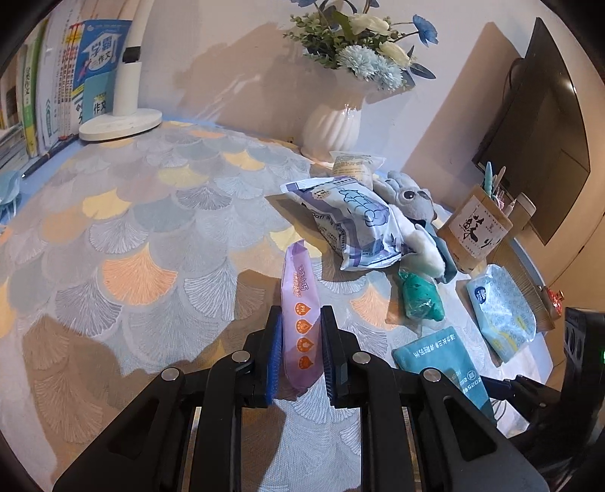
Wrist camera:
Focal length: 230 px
Find a blue-white bag and give the pixel. Answer: column 352, row 219
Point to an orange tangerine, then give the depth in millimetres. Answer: This photo doesn't show any orange tangerine.
what depth is the spot at pixel column 357, row 246 at
A rough figure will do. Reply in plain English. Answer: Estimated at 188 mm.
Please report the distance between the lens and the spot at pixel column 264, row 242. A rough figure will do. Reply in plain English. Answer: The spot at pixel column 264, row 242 sits about 194 mm away.
farther from camera: the patterned tablecloth located at column 151, row 245 or the spot at pixel column 206, row 121? Reply in plain English. Answer: My answer is the spot at pixel column 206, row 121.
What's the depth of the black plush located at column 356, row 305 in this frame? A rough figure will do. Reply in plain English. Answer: I can't spot any black plush.
